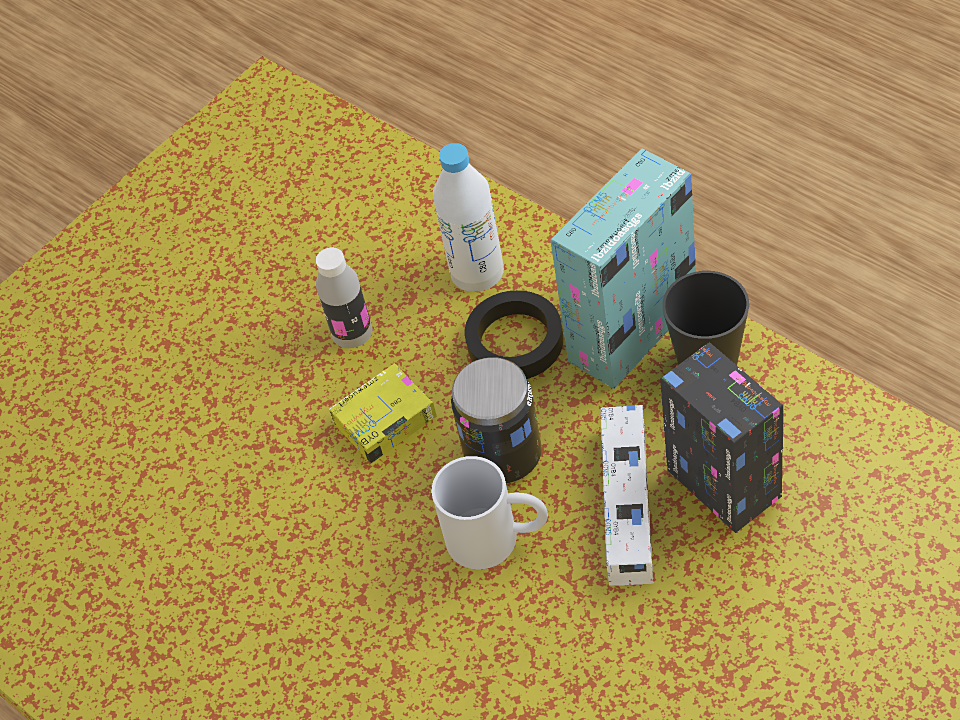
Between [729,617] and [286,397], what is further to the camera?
[286,397]

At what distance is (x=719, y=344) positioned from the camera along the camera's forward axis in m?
1.788

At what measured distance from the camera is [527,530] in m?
1.758

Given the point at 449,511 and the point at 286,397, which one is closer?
the point at 449,511

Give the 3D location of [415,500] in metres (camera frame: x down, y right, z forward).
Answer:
(0.145, -0.067, 1.826)

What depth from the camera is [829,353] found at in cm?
272.6

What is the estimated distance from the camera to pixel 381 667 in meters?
1.717

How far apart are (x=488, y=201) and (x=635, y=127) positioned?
4.010 feet

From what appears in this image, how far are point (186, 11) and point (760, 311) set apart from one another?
131.1 centimetres

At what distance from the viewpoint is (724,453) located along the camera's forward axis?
1.657 metres

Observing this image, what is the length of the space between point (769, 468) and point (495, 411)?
27.1 cm

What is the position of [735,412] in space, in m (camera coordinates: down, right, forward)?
(0.049, 0.238, 1.645)

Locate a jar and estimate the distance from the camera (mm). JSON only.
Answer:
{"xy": [497, 416], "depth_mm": 1729}

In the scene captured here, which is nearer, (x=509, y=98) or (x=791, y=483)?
(x=791, y=483)

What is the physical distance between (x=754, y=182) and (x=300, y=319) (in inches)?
47.01

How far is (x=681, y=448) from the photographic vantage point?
1740 millimetres

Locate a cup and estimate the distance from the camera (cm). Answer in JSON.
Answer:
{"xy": [706, 313], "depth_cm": 186.7}

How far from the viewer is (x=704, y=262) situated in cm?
286.4

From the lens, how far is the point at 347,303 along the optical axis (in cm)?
189.5
